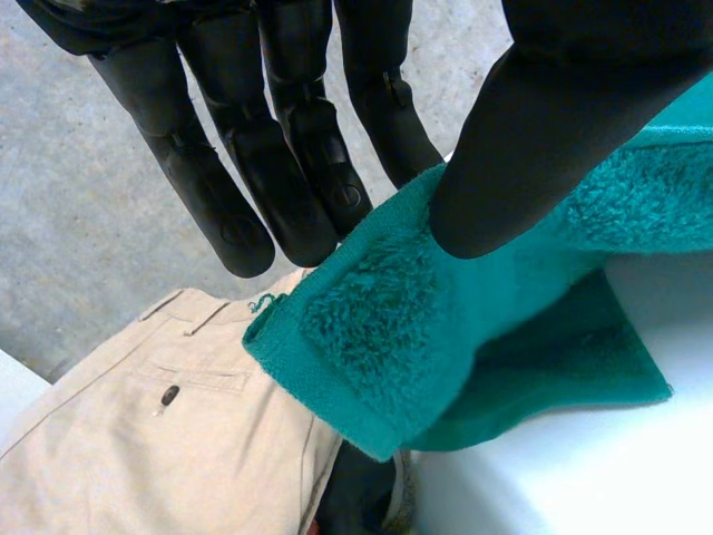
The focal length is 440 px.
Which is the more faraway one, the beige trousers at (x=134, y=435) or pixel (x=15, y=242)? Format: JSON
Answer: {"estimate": "pixel (x=15, y=242)"}
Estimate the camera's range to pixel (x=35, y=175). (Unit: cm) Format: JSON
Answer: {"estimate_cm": 52.2}
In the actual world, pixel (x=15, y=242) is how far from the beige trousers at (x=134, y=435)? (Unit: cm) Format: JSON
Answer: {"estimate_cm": 38.6}
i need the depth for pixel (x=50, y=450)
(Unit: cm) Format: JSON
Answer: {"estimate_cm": 30.9}
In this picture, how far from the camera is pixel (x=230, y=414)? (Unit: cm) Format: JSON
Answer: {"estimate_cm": 27.8}
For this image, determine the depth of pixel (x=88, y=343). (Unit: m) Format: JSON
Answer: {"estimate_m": 0.594}
